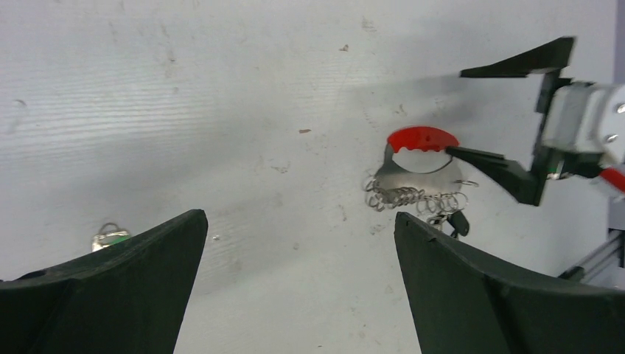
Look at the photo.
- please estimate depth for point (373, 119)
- I'd say 338 mm.
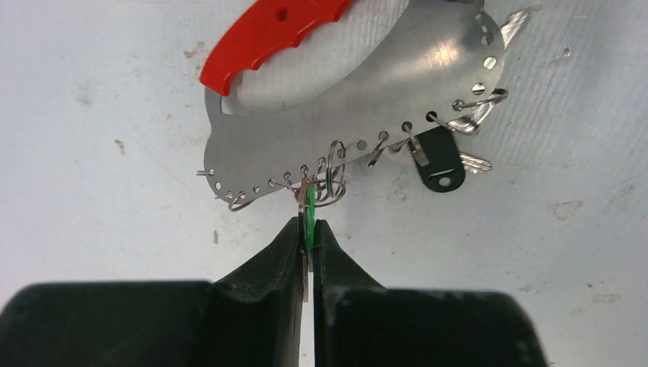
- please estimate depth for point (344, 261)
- I'd say 94 mm.
